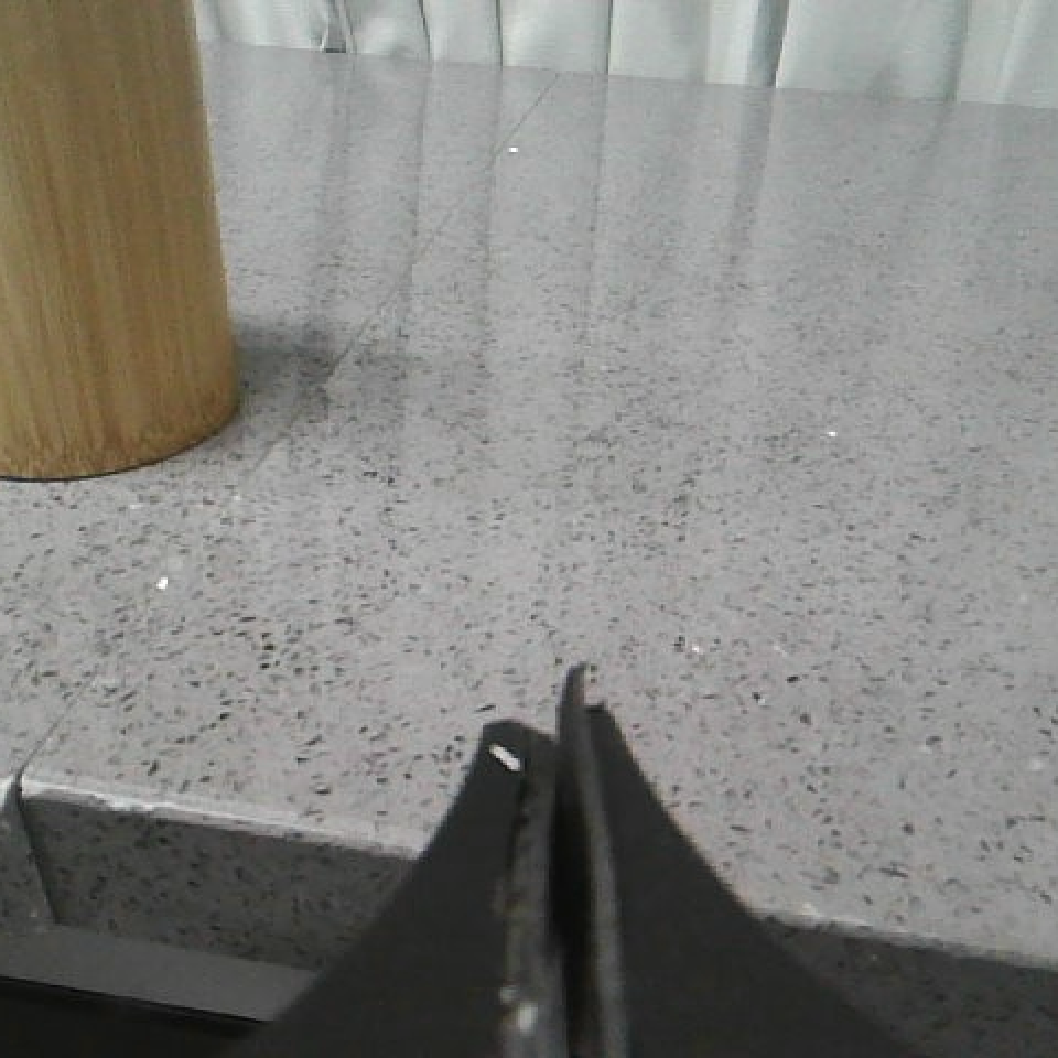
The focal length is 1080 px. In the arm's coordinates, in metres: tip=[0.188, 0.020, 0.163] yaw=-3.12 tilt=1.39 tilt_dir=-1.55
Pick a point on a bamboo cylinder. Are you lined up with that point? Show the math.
Bamboo cylinder: pixel (25, 142)
Where the gripper would land if lowered straight down: below the image
Offset right in the image ≈ -0.109 m
Offset up in the image ≈ 0.149 m
Image right, in the arm's axes = (cos(yaw), sin(yaw)) = (cos(-3.12), sin(-3.12)) = (-1.000, -0.022)
Image up, in the arm's axes = (-sin(yaw), cos(yaw)) = (0.022, -1.000)
Move = offset right · image right + offset up · image up = -0.109 · (-1.000, -0.022) + 0.149 · (0.022, -1.000) = (0.112, -0.147) m
Goal = tip + move = (0.188, 0.020) + (0.112, -0.147) = (0.300, -0.127) m
Length of the move = √(0.112² + (-0.147)²) = 0.185 m
Lined up (within 0.02 m)? 0.185 ≥ 0.02, so no
